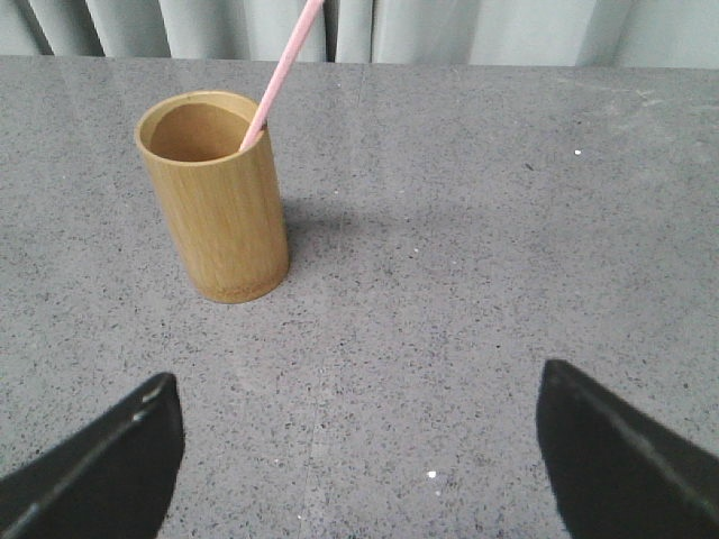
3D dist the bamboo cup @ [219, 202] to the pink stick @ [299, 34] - 10.8 cm
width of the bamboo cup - 7.6 cm
